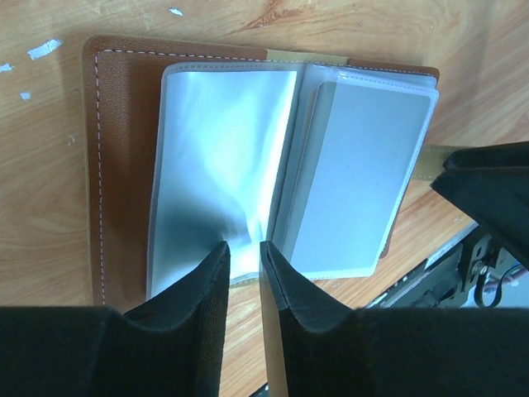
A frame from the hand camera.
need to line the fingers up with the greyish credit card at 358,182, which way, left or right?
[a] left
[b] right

[b] right

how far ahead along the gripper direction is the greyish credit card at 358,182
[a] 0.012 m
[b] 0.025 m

[b] 0.025 m

